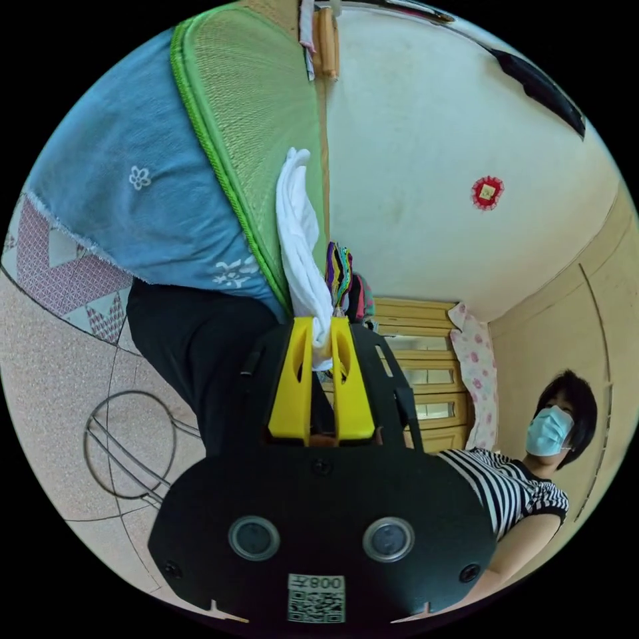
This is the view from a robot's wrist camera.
Q1. Which of the spot at (178, 210) and the spot at (403, 346) is at the front, depth-wise?
A1. Going with the spot at (178, 210).

Q2. What is the depth value of the spot at (329, 265) (feet)?
A2. It's roughly 5 feet from the lens.

Q3. Find the distance between the spot at (461, 442) and the camera. Give it in feet.
A3. It's about 5 feet away.

Q4. how far away is the spot at (461, 442) from the spot at (329, 265)
Give it in feet.
A4. Around 8 feet.

